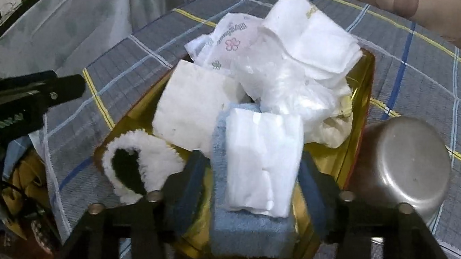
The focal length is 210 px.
Depth-wise, of the white tissue at pixel (195, 95) and the plaid sheet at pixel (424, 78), the nearer is the white tissue.
The distance separating the plaid sheet at pixel (424, 78) and the white tissue-like cloth at pixel (265, 144) is roughly 0.275 metres.
The breadth of the white tissue-like cloth at pixel (265, 144) is about 0.042 metres.
